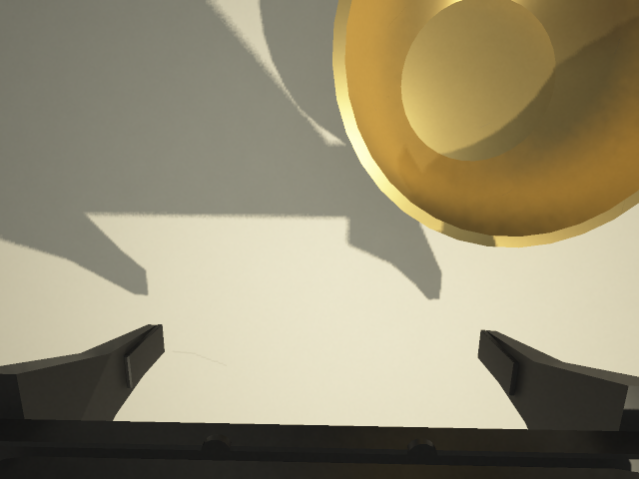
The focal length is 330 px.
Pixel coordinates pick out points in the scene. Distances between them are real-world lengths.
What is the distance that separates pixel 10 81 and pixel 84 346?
0.324ft

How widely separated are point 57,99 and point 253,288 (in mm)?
93

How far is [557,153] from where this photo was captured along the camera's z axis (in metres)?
0.104

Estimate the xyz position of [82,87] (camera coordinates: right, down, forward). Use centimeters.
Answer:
(-8.0, -5.1, 11.2)

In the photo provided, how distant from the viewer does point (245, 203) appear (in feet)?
0.392

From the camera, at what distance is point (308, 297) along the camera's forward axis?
0.127 metres

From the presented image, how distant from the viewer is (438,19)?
103mm

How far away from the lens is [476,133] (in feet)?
0.360

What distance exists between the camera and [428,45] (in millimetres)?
104

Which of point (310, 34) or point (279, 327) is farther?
point (279, 327)

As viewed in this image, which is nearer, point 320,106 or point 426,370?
point 320,106

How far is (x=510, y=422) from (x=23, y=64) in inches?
8.86

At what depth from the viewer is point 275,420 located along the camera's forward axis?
0.139m

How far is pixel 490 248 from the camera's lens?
0.122 m

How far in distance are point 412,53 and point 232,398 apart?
0.474 feet

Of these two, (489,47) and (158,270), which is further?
(158,270)

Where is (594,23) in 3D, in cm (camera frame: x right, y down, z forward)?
(8.0, -6.3, 9.7)
